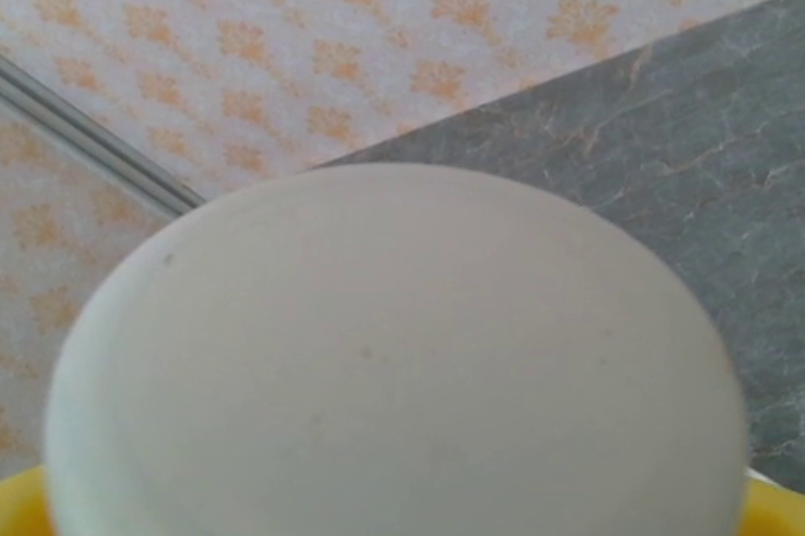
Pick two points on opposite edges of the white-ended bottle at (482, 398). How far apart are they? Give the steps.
Physical size ≈ 6.1 cm
Opposite edges: (48, 398), (741, 398)
Size in pixels = 741 − 48 = 693 px
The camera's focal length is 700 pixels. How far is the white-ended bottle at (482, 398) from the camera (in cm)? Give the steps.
Distance from the camera = focal length × physical size ÷ size in pixels = 700 × 6.1 ÷ 693 = 6.2 cm
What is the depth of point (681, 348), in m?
0.06
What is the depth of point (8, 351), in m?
0.72
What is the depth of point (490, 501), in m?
0.05
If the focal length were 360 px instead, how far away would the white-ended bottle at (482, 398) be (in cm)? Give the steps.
Distance from the camera = focal length × physical size ÷ size in pixels = 360 × 6.1 ÷ 693 = 3.2 cm
